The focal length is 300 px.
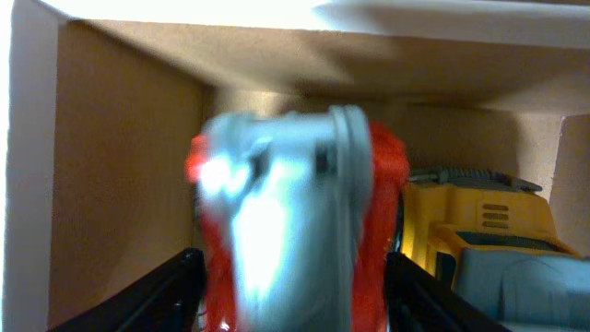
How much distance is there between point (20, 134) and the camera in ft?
0.203

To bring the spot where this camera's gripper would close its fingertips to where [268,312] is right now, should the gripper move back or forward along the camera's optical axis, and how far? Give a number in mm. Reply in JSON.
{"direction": "back", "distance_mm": 20}

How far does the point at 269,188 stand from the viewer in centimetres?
7.4

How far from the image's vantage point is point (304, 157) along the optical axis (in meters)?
0.074

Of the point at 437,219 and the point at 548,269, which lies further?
the point at 437,219

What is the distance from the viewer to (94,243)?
88 mm

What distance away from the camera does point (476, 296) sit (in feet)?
0.282

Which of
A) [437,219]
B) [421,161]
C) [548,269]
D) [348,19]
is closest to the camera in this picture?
[348,19]

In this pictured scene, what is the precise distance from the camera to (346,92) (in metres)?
0.137

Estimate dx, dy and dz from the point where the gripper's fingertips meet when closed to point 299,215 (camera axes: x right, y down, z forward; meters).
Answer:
(0.002, -0.022, -0.021)

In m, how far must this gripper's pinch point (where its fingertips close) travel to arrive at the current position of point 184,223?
0.084

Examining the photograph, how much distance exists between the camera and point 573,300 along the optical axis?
0.082 meters

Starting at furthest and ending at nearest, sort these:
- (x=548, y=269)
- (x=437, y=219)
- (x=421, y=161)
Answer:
(x=421, y=161), (x=437, y=219), (x=548, y=269)

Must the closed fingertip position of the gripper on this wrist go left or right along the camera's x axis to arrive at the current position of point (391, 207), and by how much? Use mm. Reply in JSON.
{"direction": "right", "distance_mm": 28}

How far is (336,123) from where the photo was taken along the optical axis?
7.6 centimetres

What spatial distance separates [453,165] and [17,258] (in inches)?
6.67

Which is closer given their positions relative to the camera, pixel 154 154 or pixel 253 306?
pixel 253 306

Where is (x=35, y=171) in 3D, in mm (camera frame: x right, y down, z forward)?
(-57, 2, 66)

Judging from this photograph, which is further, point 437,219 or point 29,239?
point 437,219

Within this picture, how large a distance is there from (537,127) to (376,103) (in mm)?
81

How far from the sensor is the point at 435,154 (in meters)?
0.154

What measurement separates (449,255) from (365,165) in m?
0.050

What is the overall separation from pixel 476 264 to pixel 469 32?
64 mm

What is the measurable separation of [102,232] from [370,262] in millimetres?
81

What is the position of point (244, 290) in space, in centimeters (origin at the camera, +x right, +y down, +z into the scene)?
(-1.2, 3.2, 7.7)

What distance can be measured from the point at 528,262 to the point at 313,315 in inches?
2.53

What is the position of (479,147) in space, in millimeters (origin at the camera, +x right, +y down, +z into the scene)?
(96, -9, 152)
